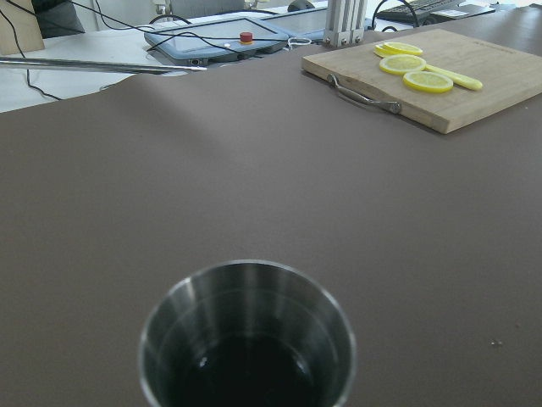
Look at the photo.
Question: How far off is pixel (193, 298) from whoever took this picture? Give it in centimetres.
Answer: 10.2 cm

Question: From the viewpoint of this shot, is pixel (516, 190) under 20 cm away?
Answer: no

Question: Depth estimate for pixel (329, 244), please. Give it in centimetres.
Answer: 28.0 cm

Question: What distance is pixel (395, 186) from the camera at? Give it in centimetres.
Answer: 34.1 cm

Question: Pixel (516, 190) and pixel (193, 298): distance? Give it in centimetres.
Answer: 33.6 cm

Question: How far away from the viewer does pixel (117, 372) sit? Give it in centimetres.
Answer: 20.1 cm

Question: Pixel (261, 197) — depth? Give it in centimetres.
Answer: 32.2 cm

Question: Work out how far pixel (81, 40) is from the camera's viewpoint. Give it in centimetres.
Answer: 99.6 cm

